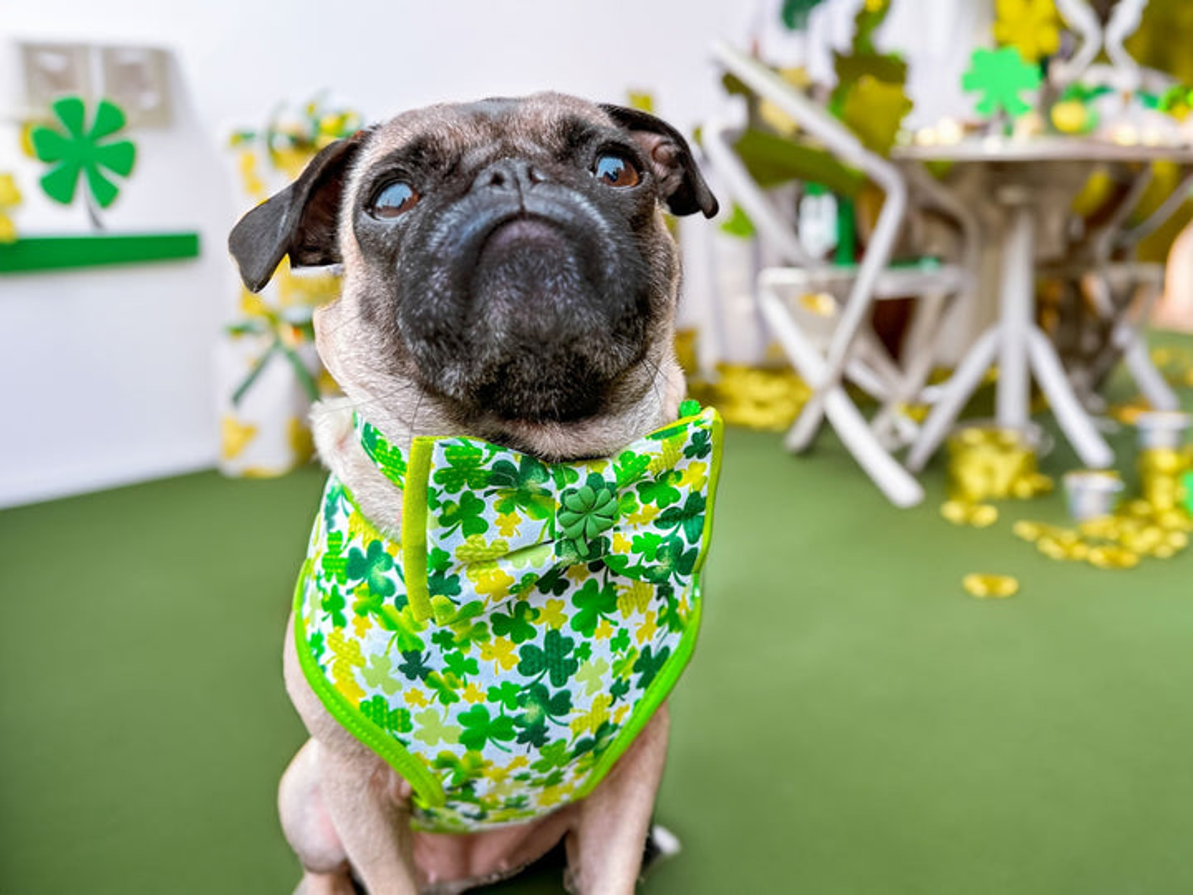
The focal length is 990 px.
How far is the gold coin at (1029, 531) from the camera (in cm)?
233.2
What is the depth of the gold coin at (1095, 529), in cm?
231.6
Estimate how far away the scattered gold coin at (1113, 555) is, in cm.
211.9
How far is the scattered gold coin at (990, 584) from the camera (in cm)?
200.8
